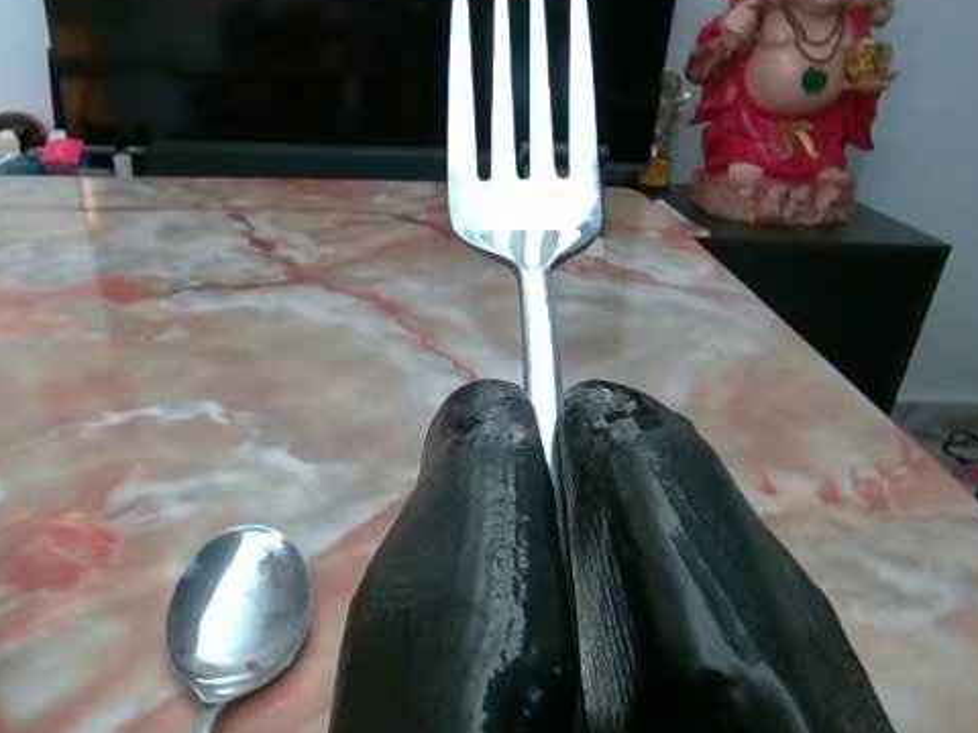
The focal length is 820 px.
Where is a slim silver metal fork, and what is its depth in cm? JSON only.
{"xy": [528, 222], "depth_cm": 13.0}
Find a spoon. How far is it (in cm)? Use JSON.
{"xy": [239, 609], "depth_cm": 20.6}
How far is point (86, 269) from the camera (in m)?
0.52
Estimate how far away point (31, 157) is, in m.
1.36
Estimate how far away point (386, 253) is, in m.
0.56
